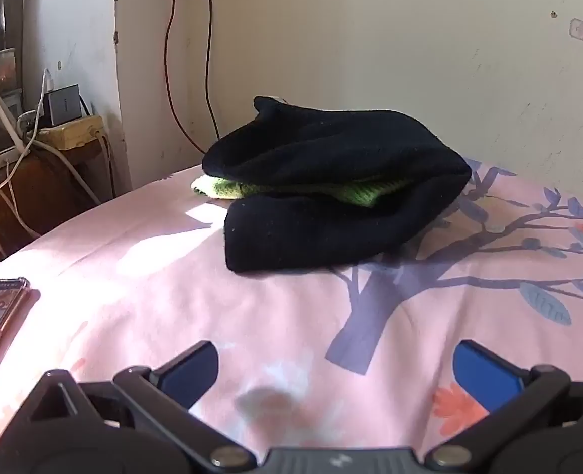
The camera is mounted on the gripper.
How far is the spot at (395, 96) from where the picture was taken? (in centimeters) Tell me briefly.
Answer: Measured from the camera, the spot at (395, 96) is 44.3 centimeters away.
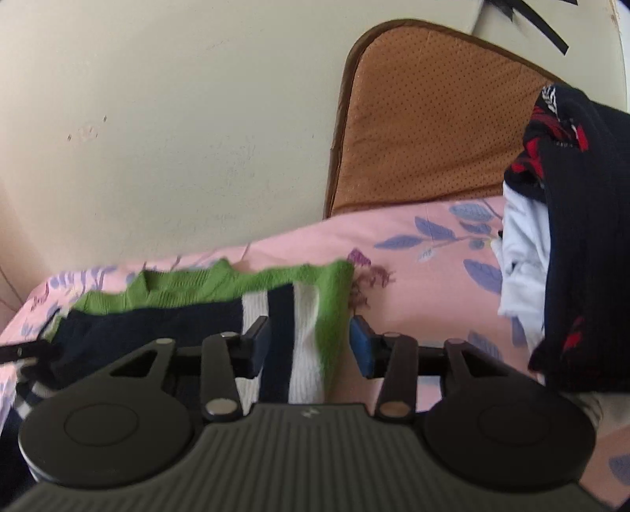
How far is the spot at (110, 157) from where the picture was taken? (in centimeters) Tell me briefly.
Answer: Measured from the camera, the spot at (110, 157) is 31.7 centimeters away.
